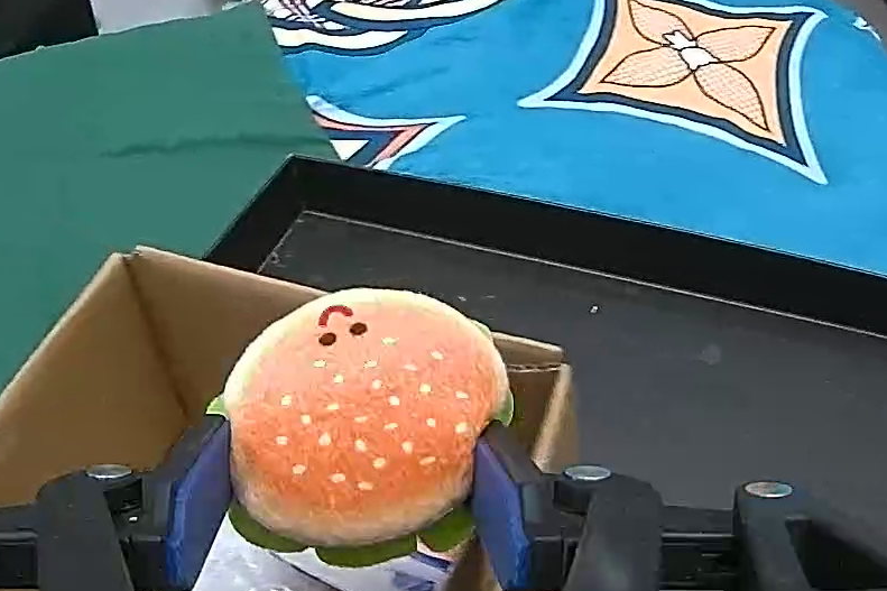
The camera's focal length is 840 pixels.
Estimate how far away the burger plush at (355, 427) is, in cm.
13.4
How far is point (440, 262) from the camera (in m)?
0.385
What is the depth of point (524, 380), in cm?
22.7
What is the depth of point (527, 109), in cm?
47.3
